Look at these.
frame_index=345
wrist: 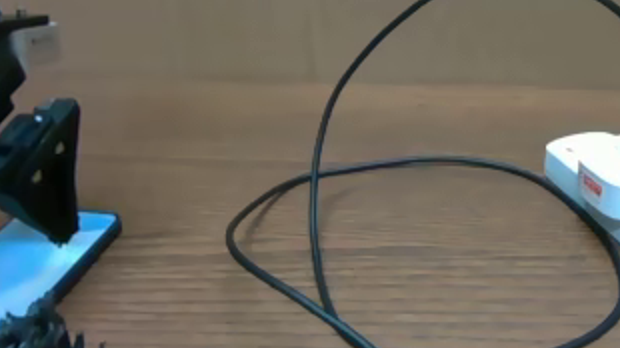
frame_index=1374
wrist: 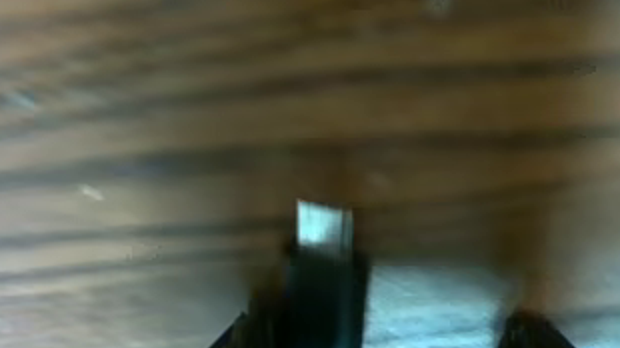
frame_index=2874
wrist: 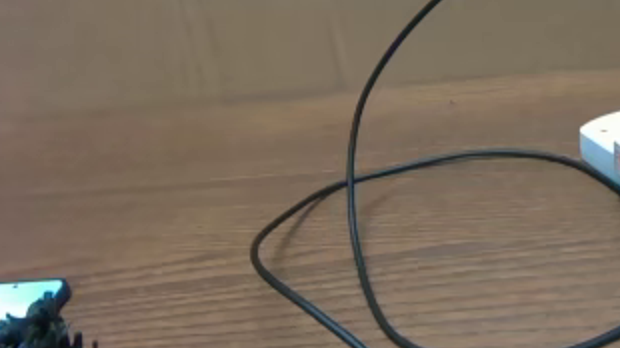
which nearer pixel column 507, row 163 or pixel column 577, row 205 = Pixel column 577, row 205
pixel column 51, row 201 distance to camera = 58.4 cm
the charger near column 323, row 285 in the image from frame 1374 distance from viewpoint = 9.6 cm
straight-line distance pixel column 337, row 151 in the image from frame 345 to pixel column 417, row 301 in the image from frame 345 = 18.4 cm
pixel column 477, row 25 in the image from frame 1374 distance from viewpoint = 7.8 cm
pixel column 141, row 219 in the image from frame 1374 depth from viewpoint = 9.8 cm
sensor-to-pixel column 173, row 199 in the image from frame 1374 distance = 9.6 cm
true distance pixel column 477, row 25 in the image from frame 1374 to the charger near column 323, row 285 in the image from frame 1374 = 4.3 cm
